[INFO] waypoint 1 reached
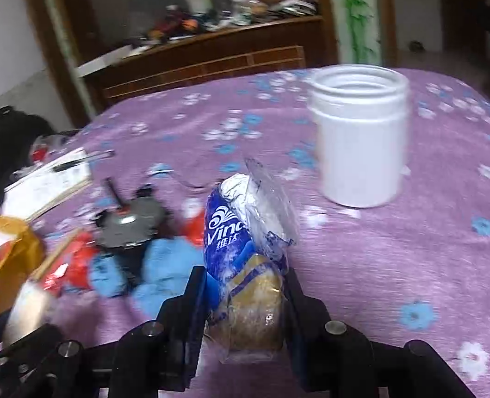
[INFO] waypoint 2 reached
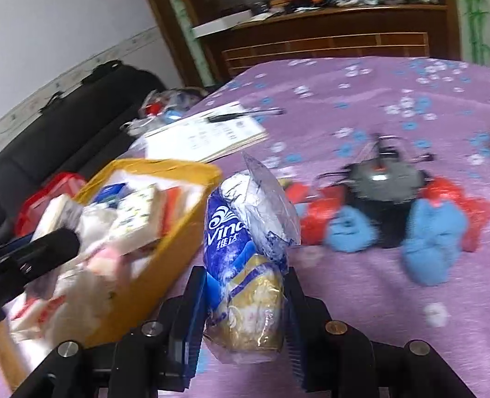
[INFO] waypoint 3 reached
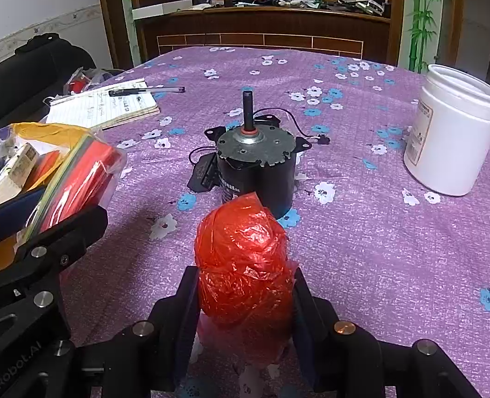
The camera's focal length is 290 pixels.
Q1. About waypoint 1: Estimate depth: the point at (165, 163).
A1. The camera is 36.9 centimetres from the point at (165, 163).

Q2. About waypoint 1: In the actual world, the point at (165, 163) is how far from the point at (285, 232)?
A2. It's about 28.4 centimetres.

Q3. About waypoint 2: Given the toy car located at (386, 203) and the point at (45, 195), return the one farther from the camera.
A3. The point at (45, 195), it's more distant.

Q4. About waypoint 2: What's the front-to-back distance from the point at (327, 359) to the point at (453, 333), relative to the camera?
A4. It's 7.4 centimetres deeper.

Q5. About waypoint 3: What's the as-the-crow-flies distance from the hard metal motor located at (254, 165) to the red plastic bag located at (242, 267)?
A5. I get 9.1 centimetres.

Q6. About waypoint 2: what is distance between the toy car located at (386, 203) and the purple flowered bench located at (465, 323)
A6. Around 11.1 centimetres.

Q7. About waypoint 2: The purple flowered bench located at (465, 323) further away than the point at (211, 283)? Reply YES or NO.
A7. YES

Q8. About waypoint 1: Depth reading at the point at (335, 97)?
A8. It's about 18.8 centimetres away.

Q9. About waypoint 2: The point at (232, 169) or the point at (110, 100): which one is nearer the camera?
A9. The nearer one is the point at (232, 169).

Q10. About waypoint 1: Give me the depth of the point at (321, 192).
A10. About 26.3 centimetres.

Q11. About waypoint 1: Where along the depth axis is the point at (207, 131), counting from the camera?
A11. I'd say 41.7 centimetres.

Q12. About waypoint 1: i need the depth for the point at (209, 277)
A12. Maybe 10.8 centimetres.

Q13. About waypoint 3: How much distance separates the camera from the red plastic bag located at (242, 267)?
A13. It's 10.1 centimetres away.

